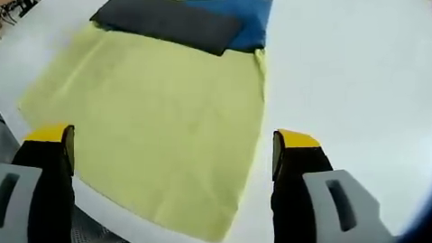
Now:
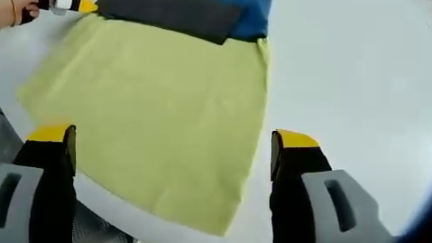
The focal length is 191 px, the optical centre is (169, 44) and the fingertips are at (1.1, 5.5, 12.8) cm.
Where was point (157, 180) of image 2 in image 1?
[157, 188]
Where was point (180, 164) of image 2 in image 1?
[179, 174]
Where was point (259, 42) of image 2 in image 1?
[256, 53]
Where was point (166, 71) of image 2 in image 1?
[165, 83]
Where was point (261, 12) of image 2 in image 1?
[259, 22]
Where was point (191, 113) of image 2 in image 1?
[190, 123]
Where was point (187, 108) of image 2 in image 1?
[185, 119]
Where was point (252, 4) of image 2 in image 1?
[250, 15]
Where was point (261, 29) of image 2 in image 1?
[259, 39]
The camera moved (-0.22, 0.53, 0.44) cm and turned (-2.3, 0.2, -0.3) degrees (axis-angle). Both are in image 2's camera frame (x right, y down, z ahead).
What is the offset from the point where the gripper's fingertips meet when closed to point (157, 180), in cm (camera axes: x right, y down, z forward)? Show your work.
Match in image 1: (157, 188)
Lens distortion: too large to triangulate
Estimated depth ≈ 15.3 cm
Right of the camera ≈ -1.1 cm
Down from the camera ≈ 13.4 cm
Offset = (right, down, depth) − fingertips = (-1.1, 13.4, 15.3) − (1.1, 5.5, 12.8) = (-2.2, 7.9, 2.5) cm
Between the fingers? no
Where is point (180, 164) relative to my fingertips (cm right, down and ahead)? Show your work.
Match in image 1: (179, 174)
Lens distortion: too large to triangulate
Estimated depth ≈ 16.2 cm
Right of the camera ≈ 1.1 cm
Down from the camera ≈ 11.9 cm
Offset = (right, down, depth) − fingertips = (1.1, 11.9, 16.2) − (1.1, 5.5, 12.8) = (0.0, 6.4, 3.4) cm
Between the fingers? no
